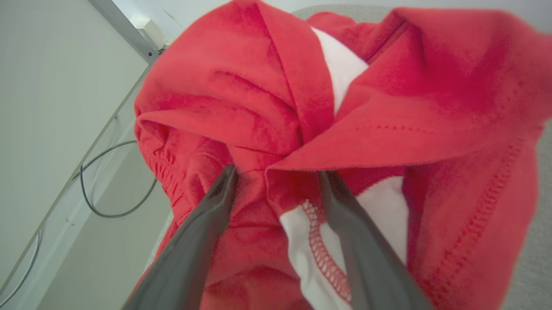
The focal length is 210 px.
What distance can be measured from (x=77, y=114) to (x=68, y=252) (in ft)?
1.22

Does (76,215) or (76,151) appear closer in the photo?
(76,151)

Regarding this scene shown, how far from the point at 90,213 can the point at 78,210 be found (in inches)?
1.17

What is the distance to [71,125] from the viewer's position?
1.530 feet

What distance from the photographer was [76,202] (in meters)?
0.54

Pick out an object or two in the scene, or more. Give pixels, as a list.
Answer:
- garment (242, 108)
- metal rail (125, 29)
- dark cable (116, 216)

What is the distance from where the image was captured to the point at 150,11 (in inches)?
20.76

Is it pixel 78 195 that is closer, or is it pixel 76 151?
pixel 76 151

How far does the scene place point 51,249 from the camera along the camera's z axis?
0.52 m

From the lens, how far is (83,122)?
1.579 feet

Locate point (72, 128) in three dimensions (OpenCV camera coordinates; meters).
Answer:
(-0.481, -0.084, 0.468)

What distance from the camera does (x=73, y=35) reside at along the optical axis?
439 millimetres

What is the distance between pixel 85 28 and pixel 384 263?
707 mm

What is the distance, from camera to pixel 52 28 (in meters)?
0.41

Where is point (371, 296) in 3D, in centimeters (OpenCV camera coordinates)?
(3.0, 4.2, 6.4)

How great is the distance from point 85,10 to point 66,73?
15.3 cm

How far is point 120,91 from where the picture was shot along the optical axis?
52.9cm
